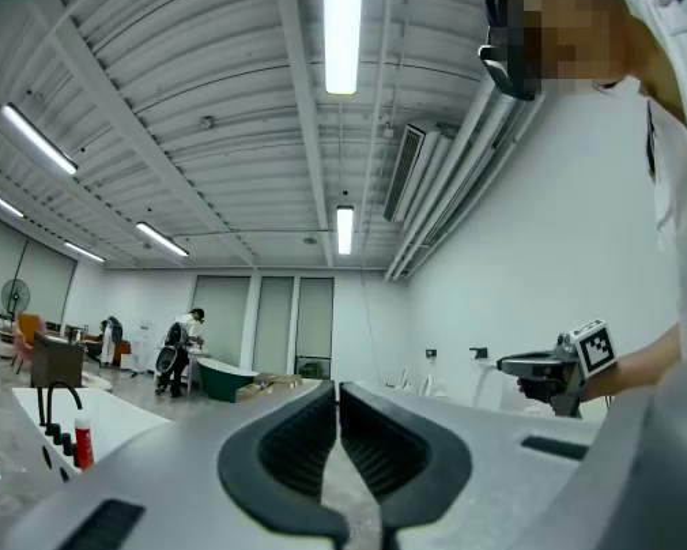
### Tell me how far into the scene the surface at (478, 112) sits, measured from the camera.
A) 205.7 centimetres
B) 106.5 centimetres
B)

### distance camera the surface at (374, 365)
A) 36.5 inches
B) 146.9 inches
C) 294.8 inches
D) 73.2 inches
B)

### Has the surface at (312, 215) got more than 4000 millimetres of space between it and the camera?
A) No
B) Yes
A)

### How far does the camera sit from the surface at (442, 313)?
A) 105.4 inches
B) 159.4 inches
A)

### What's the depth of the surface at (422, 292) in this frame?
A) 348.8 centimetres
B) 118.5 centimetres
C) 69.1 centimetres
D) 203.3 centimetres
A)

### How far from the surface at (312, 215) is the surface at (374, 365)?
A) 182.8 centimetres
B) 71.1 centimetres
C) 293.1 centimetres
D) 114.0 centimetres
C)

